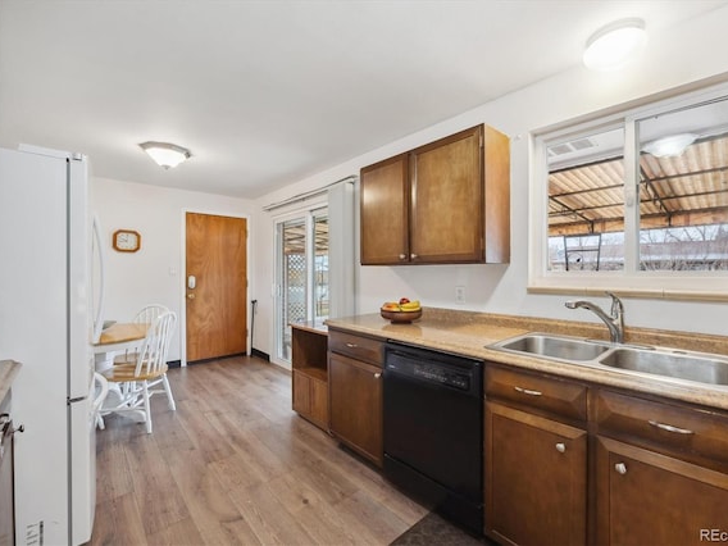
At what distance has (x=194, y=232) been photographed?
15.2 feet

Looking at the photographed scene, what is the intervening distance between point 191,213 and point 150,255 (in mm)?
739

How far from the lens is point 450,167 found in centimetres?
203

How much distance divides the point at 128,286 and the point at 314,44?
12.5 feet

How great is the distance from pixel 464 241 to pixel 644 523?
1369 mm

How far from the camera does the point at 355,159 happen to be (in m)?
3.31

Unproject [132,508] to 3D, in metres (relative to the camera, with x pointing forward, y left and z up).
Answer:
(1.86, 1.23, -1.25)

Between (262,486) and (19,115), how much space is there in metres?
2.95

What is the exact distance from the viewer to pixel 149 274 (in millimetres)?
4328

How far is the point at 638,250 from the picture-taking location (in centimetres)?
172

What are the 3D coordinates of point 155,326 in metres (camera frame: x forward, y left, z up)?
(2.85, 1.70, -0.44)

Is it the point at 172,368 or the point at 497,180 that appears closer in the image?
the point at 497,180

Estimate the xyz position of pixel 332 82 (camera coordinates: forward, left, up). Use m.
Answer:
(2.03, 0.18, 1.13)

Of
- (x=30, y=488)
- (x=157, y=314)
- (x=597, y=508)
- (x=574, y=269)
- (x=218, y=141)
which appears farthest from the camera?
(x=157, y=314)

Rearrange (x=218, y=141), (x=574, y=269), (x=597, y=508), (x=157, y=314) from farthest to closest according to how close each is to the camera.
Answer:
(x=157, y=314) > (x=218, y=141) > (x=574, y=269) > (x=597, y=508)

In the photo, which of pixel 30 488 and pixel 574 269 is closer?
pixel 30 488

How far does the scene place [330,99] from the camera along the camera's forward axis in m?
2.23

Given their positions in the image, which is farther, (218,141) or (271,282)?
(271,282)

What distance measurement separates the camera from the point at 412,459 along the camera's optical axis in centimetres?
184

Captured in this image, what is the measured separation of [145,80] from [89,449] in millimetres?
1945

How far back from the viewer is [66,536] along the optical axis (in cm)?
152

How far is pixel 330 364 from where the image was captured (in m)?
2.43

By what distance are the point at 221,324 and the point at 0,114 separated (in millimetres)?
3070
